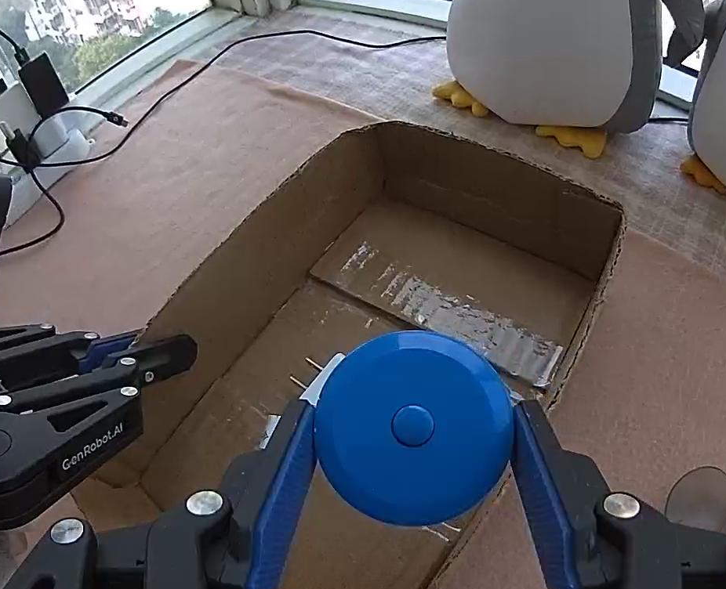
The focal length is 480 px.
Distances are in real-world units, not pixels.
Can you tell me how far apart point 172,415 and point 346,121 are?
0.269 meters

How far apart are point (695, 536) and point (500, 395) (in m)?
0.057

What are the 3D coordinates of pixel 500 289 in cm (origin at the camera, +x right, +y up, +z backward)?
(7.7, 0.3, -26.5)

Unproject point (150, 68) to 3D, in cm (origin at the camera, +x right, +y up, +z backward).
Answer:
(-27.4, 28.0, -52.2)

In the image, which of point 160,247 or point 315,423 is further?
point 160,247

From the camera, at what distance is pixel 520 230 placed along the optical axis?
0.877 feet

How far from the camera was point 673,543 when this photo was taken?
0.197 ft

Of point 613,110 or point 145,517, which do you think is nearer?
point 145,517

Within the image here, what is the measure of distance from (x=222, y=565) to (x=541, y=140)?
1.168ft

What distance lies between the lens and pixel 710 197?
28.5cm

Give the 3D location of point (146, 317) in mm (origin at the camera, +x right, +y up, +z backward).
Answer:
(-147, -16, -305)

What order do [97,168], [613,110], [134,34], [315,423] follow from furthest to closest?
[134,34], [97,168], [613,110], [315,423]

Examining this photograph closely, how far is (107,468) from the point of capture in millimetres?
209

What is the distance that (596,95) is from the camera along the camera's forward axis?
29.7 cm

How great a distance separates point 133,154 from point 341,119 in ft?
0.695

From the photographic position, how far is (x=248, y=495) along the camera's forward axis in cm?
8.4

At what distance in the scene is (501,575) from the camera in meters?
0.185

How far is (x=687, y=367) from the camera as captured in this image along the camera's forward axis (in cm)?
22.0

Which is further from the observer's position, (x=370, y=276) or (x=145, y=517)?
(x=370, y=276)

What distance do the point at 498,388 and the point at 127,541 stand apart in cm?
8.8

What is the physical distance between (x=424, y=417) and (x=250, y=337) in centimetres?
18.2

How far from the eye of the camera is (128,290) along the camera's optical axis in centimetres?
32.3

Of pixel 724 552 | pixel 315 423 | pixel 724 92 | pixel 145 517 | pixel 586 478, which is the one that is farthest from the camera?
pixel 724 92
